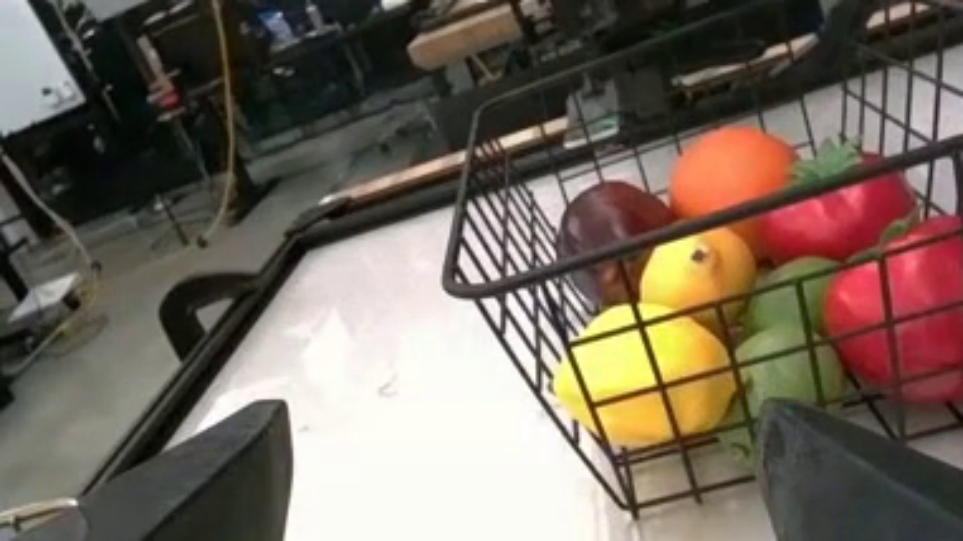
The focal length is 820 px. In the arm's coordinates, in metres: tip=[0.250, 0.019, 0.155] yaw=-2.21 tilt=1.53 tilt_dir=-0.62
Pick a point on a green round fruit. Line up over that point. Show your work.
Green round fruit: at (789, 377)
Spot straight below the gripper: below the image
Error right in the image ≈ 0.079 m
Error up in the image ≈ 0.175 m
Image right, in the arm's axes = (cos(yaw), sin(yaw)) = (cos(-2.21), sin(-2.21)) = (-0.597, -0.803)
Image up, in the arm's axes = (-sin(yaw), cos(yaw)) = (0.803, -0.597)
Move = error right × image right + error up × image up = 0.079 × (-0.597, -0.803) + 0.175 × (0.803, -0.597) = (0.093, -0.168) m
New position = tip + move = (0.250, 0.019) + (0.093, -0.168) = (0.343, -0.149) m
Length of the move = √(0.093² + (-0.168)²) = 0.192 m
Already lined up (within 0.02 m)? 0.192 ≥ 0.02, so no
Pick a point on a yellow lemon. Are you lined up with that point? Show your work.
Yellow lemon: at (688, 352)
Spot straight below the gripper: below the image
Error right in the image ≈ 0.046 m
Error up in the image ≈ 0.170 m
Image right, in the arm's axes = (cos(yaw), sin(yaw)) = (cos(-2.21), sin(-2.21)) = (-0.597, -0.803)
Image up, in the arm's axes = (-sin(yaw), cos(yaw)) = (0.803, -0.597)
Move = error right × image right + error up × image up = 0.046 × (-0.597, -0.803) + 0.170 × (0.803, -0.597) = (0.109, -0.138) m
New position = tip + move = (0.250, 0.019) + (0.109, -0.138) = (0.359, -0.119) m
Length of the move = √(0.109² + (-0.138)²) = 0.176 m
Lined up (within 0.02 m)? 0.176 ≥ 0.02, so no
